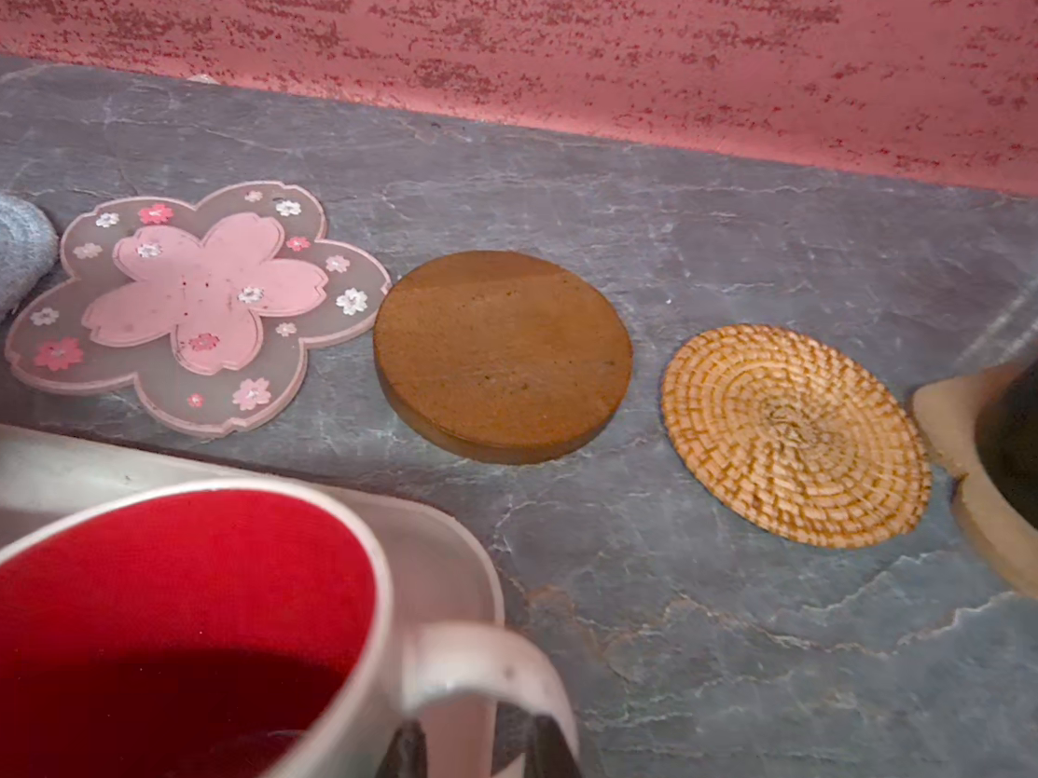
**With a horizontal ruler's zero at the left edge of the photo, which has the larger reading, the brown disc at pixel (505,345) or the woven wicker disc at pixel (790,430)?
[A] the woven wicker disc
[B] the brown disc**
A

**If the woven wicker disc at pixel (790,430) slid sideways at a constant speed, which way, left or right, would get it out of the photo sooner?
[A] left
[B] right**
B

